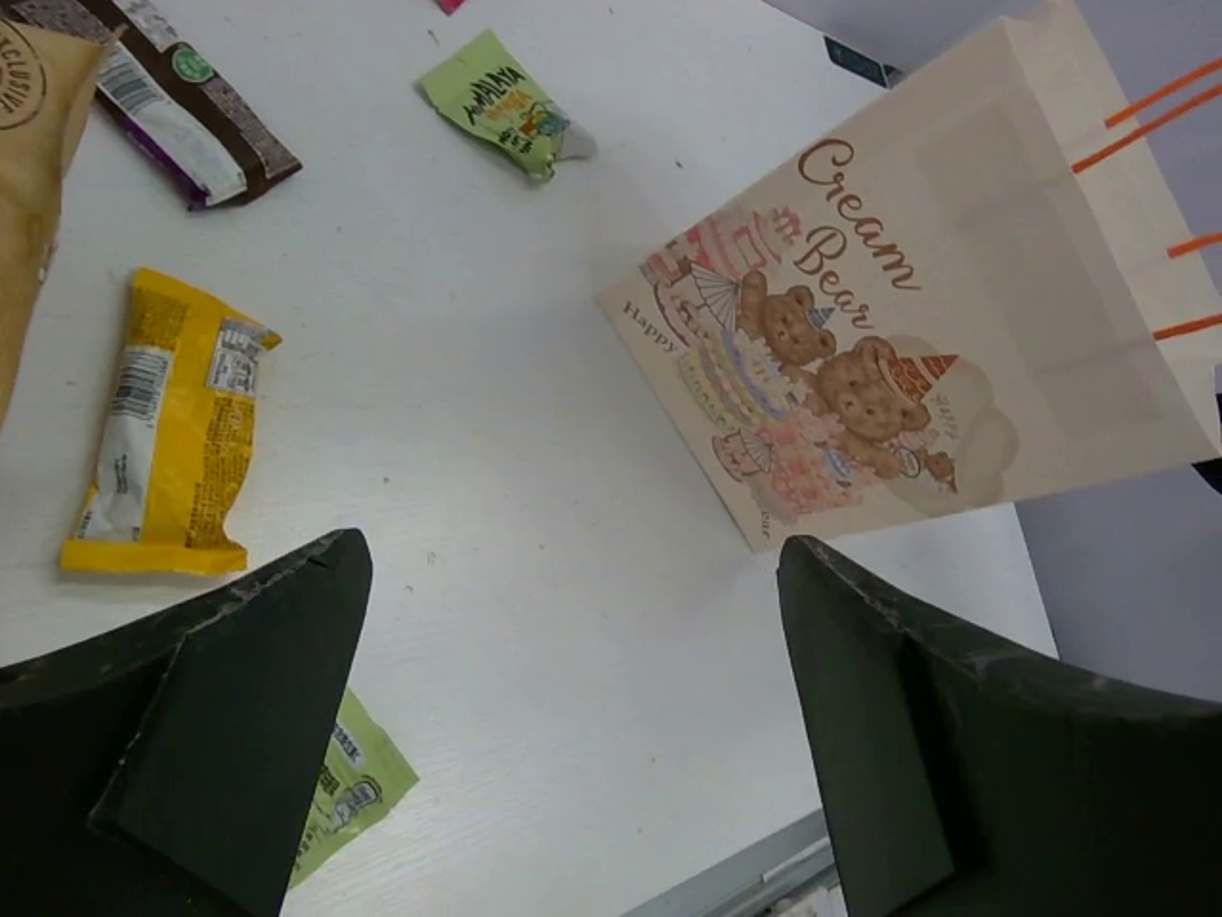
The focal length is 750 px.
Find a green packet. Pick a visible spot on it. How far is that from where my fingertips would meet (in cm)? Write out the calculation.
Where the fingertips would meet: at (569, 550), depth: about 14.9 cm
Green packet: at (482, 86), depth: about 47.6 cm
Ahead = object depth - fingertip depth = 47.6 - 14.9 = 32.7 cm
Right of the fingertips: about -6.8 cm
Down from the fingertips: about -25.8 cm
Total distance = sqrt(ahead^2 + right^2 + down^2) = sqrt(32.7^2 + (-6.8)^2 + (-25.8)^2) = 42.2 cm
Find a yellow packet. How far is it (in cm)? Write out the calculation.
Position in the image: (176, 449)
Edge pixels: (151, 569), (221, 301)
Size in pixels = sqrt((221 - 151)^2 + (569 - 301)^2) = 277 px
Physical size: about 12.0 cm
Distance = focal length * physical size / size in pixels = 750 * 12.0 / 277 = 32.5 cm
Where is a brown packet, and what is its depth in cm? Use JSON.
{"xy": [48, 71], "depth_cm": 25.7}
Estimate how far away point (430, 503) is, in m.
0.389
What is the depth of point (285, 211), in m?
0.381
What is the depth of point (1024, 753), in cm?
6.4
